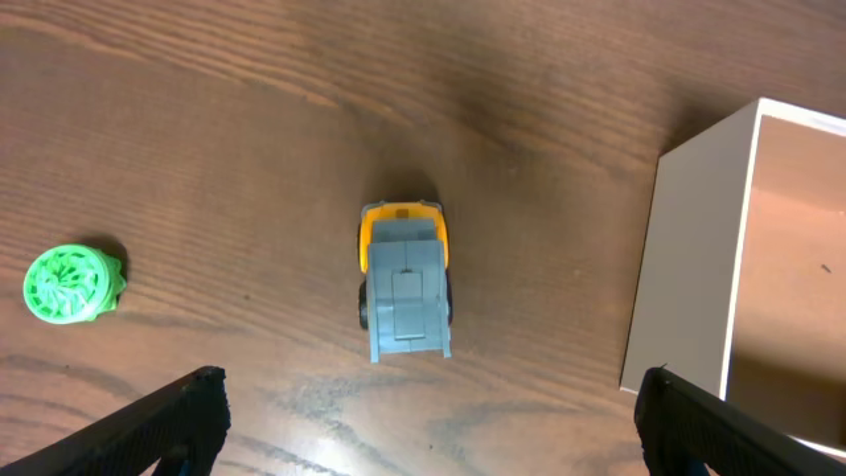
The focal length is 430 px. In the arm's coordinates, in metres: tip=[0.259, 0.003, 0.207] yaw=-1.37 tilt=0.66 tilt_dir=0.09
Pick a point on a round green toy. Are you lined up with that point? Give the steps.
Round green toy: at (74, 283)
Going straight down, the gripper lands at: (401, 350)
Offset right in the picture ≈ -0.214 m
Offset up in the picture ≈ 0.038 m
Picture right, in the arm's axes = (cos(yaw), sin(yaw)) = (cos(-1.37), sin(-1.37)) = (0.199, -0.980)
Picture up, in the arm's axes = (-sin(yaw), cos(yaw)) = (0.980, 0.199)
Move = offset right · picture right + offset up · picture up = -0.214 · (0.199, -0.980) + 0.038 · (0.980, 0.199) = (-0.005, 0.217) m
New position = tip + move = (0.259, 0.003) + (-0.005, 0.217) = (0.254, 0.220) m
Distance to move = √((-0.005)² + 0.217²) = 0.217 m
Lined up (within 0.02 m)? 0.217 ≥ 0.02, so no
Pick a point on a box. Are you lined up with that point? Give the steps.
Box: at (735, 198)
Going straight down, the gripper lands at: (401, 350)
Offset right in the picture ≈ 0.187 m
Offset up in the picture ≈ 0.085 m
Picture right, in the arm's axes = (cos(yaw), sin(yaw)) = (cos(-1.37), sin(-1.37)) = (0.199, -0.980)
Picture up, in the arm's axes = (-sin(yaw), cos(yaw)) = (0.980, 0.199)
Move = offset right · picture right + offset up · picture up = 0.187 · (0.199, -0.980) + 0.085 · (0.980, 0.199) = (0.121, -0.166) m
New position = tip + move = (0.259, 0.003) + (0.121, -0.166) = (0.380, -0.163) m
Distance to move = √(0.121² + (-0.166)²) = 0.205 m
Lined up (within 0.02 m)? 0.205 ≥ 0.02, so no
